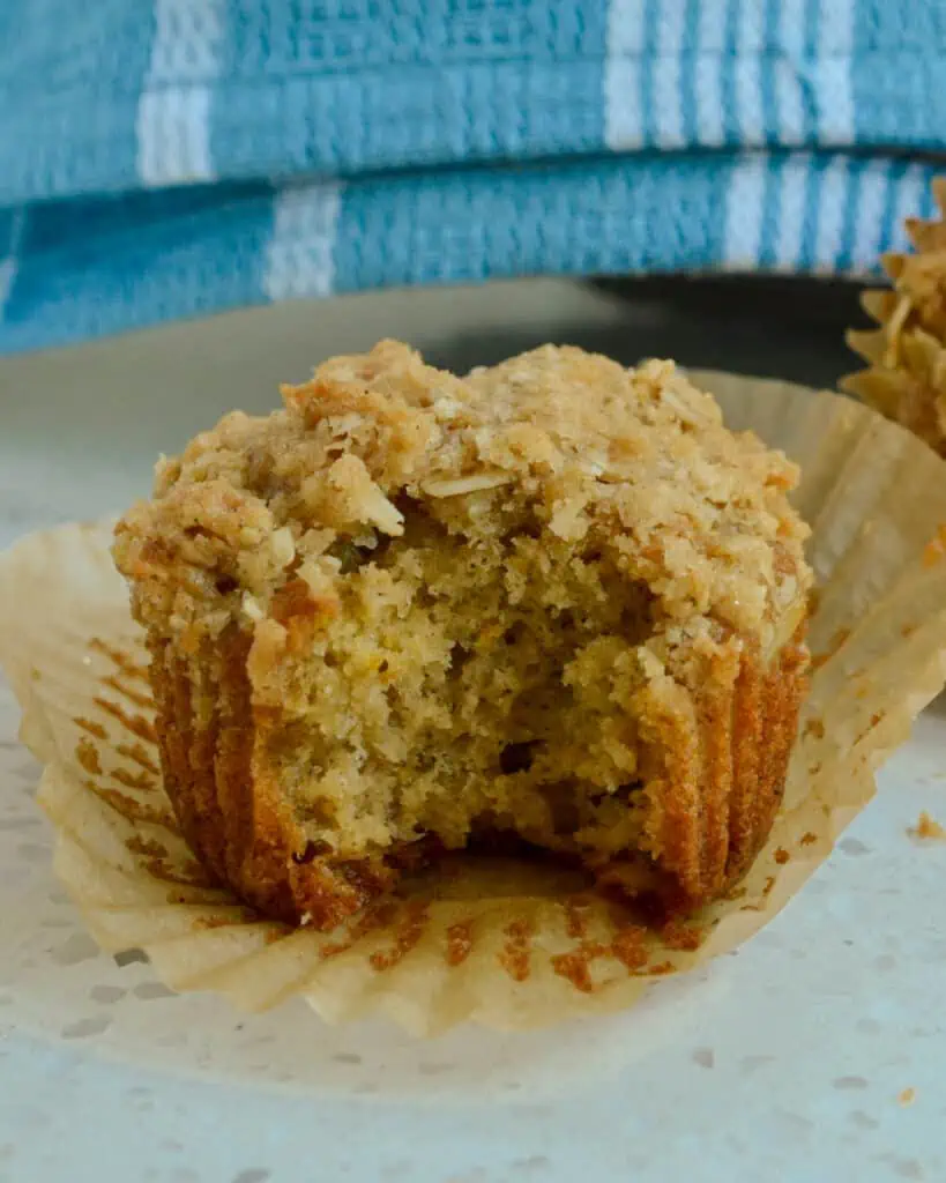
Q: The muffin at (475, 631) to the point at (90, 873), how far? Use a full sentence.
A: Measured in 3D, the distance from the muffin at (475, 631) to the point at (90, 873) is 0.046 m.
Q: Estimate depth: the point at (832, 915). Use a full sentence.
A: The camera depth at the point at (832, 915) is 0.219 m.
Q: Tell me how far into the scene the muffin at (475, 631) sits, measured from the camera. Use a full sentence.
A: The muffin at (475, 631) is at a depth of 0.218 m.
